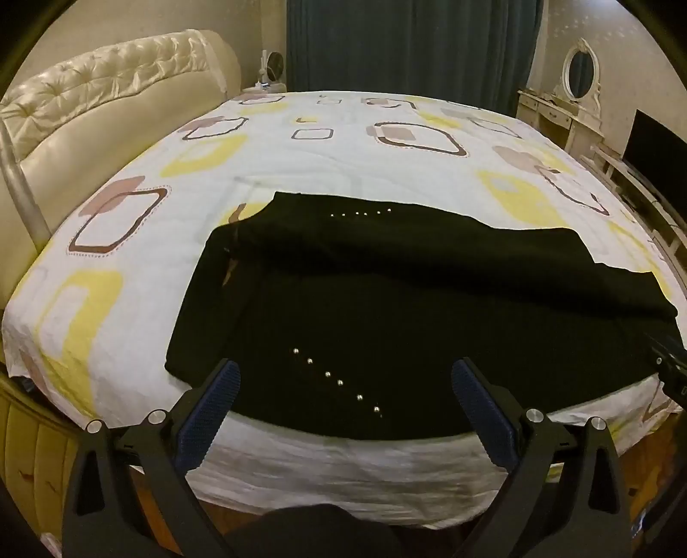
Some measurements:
Give me the range from the camera to the spot at pixel (273, 70). Answer in inches. I'd say 73in.
Give me the range from the camera to the spot at pixel (226, 321). Answer in inches. I'd say 9in.
Give me the range from the camera to the spot at pixel (188, 172). Answer in inches. I'd say 20in.
Give me the range from the camera to the spot at pixel (457, 489). Answer in inches. I'd say 6in.
Give me the range from the camera to the spot at pixel (496, 404). Answer in inches. I'd say 3in.
Give me the range from the camera to the spot at pixel (303, 170). Answer in inches. I'd say 18in.
